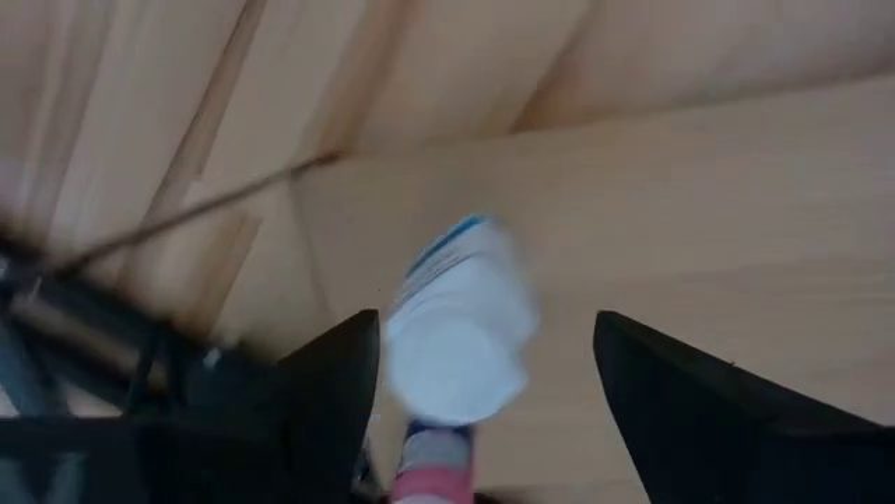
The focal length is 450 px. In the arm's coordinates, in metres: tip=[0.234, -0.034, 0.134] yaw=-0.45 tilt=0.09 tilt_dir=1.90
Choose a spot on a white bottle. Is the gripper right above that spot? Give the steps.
White bottle: at (464, 321)
Going straight down, the gripper lands at: (489, 274)
Gap right in the image ≈ -0.007 m
Gap up in the image ≈ -0.008 m
Image right, in the arm's axes = (cos(yaw), sin(yaw)) = (cos(-0.45), sin(-0.45)) = (0.900, -0.435)
Image up, in the arm's axes = (-sin(yaw), cos(yaw)) = (0.435, 0.900)
Move = gap right × image right + gap up × image up = -0.007 × (0.900, -0.435) + (-0.008) × (0.435, 0.900) = (-0.010, -0.004) m
Goal = tip + move = (0.234, -0.034) + (-0.010, -0.004) = (0.224, -0.038) m
Length of the move = √((-0.010)² + (-0.004)²) = 0.011 m
Lined up (within 0.02 m)? 0.011 < 0.02, so yes
